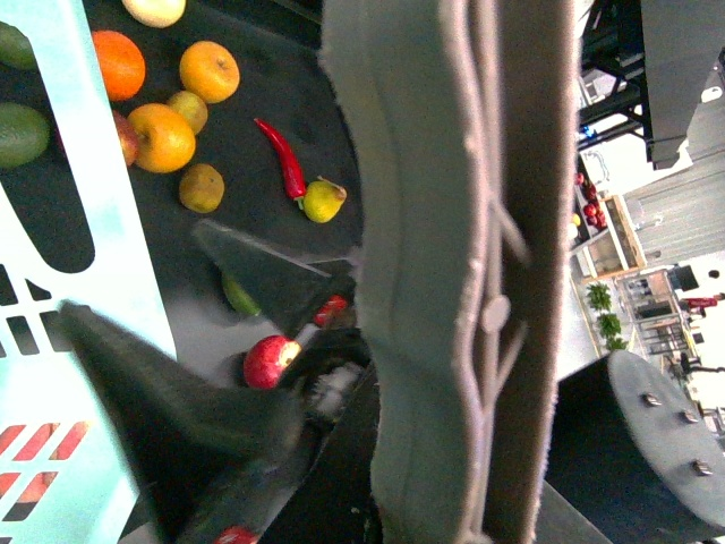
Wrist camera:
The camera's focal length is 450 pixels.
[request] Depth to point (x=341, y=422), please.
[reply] ~8.0 centimeters
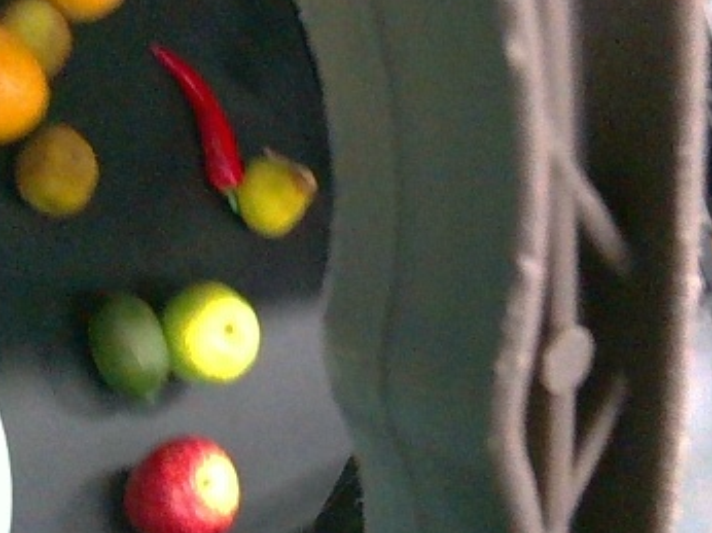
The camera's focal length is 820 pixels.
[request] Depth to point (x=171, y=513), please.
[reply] ~53.6 centimeters
